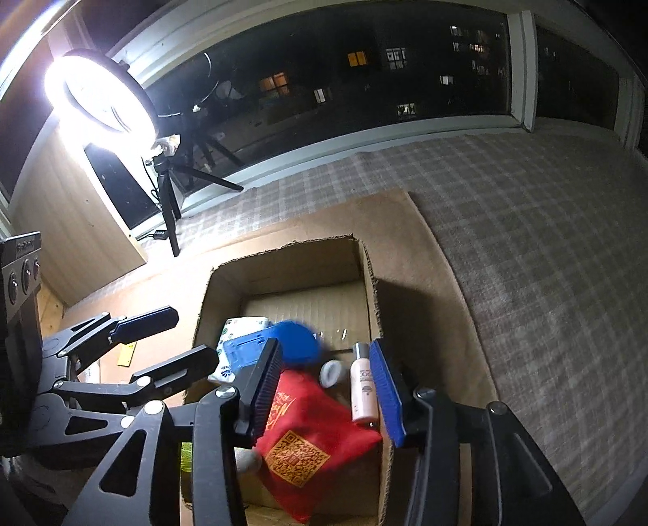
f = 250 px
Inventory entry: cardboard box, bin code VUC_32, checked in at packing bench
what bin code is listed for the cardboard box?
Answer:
The cardboard box is listed under bin code VUC_32.
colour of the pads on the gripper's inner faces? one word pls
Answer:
Blue
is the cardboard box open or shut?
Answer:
Open at the top
depth from camera for the surface at x=313, y=232
Write numbers in words.
Answer:
Thirty-four centimetres
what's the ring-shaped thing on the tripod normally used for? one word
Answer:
Lighting
